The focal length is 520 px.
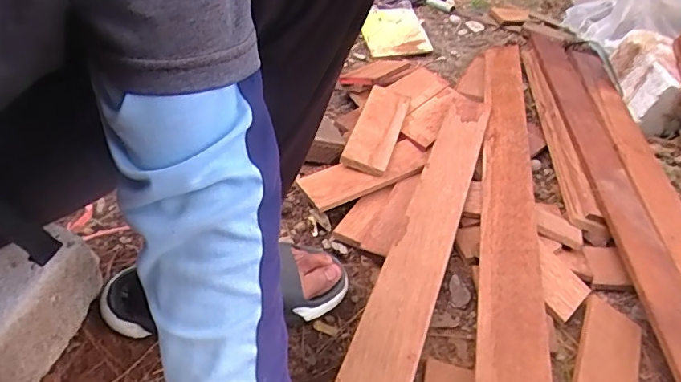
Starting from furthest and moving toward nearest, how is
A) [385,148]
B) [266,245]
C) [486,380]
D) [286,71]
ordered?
[385,148], [486,380], [286,71], [266,245]

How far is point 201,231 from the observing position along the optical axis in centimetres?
27.2

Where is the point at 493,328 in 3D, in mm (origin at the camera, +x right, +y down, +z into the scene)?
(150, 135, 508)

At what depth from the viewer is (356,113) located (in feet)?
2.81

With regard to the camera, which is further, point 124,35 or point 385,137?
point 385,137

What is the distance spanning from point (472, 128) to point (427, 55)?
0.32 meters

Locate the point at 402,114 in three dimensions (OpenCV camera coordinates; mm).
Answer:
(98, -121, 816)

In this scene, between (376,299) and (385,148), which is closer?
(376,299)

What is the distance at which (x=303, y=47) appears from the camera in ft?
1.14

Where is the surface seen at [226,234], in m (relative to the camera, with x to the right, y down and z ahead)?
(-0.060, 0.023, 0.273)

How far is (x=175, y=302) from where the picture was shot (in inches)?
11.14

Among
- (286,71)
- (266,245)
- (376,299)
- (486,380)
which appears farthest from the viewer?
(376,299)

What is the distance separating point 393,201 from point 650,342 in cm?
33.9

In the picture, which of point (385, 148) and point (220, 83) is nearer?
point (220, 83)

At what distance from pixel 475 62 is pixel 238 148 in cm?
88.4

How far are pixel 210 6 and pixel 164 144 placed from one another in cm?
6.8

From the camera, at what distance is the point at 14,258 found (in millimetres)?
477

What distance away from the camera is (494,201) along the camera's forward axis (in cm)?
67.8

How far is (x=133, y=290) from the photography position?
556mm

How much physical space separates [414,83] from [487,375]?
566mm

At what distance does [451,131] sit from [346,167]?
0.646 feet

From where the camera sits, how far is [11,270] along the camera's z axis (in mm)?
468

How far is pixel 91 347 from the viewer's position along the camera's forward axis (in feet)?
1.74
